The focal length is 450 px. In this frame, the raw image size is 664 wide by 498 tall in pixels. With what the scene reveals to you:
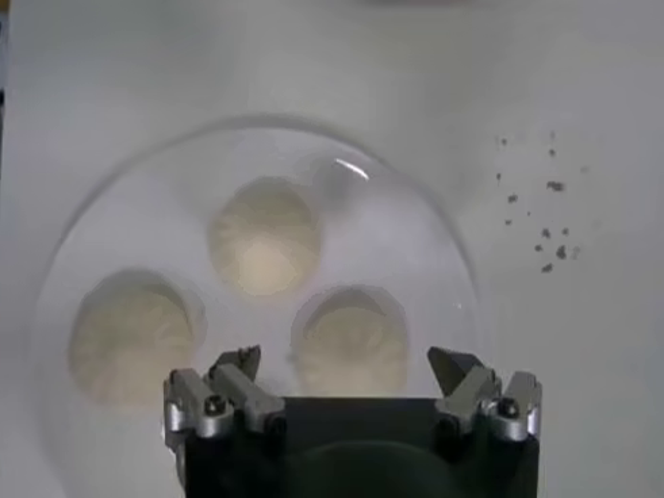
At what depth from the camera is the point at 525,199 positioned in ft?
1.236

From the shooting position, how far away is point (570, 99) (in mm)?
394

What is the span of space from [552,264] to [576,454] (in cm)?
15.1

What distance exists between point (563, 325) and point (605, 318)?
37 millimetres

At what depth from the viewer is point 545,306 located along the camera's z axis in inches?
14.39

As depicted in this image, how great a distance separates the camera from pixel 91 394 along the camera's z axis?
283 mm

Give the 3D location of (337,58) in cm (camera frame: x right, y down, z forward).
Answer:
(0.4, -16.0, 37.9)

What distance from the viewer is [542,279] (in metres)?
0.368

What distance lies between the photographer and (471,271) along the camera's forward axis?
363mm

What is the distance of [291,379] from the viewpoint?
1.093 ft

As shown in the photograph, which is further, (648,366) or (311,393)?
(648,366)

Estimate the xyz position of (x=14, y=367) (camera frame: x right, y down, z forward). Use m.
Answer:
(-0.228, 0.085, 0.315)

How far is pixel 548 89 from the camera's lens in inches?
15.49

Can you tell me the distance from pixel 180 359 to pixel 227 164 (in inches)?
5.67

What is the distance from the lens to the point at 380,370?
34.0 centimetres

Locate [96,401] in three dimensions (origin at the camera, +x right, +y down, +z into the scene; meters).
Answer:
(-0.152, 0.098, 0.284)

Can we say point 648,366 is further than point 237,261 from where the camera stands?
Yes

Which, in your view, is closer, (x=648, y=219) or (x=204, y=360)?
(x=204, y=360)

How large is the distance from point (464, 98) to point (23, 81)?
35.9 centimetres

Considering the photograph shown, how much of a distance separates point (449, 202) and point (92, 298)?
11.10 inches

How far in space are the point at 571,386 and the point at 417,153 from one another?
8.86 inches
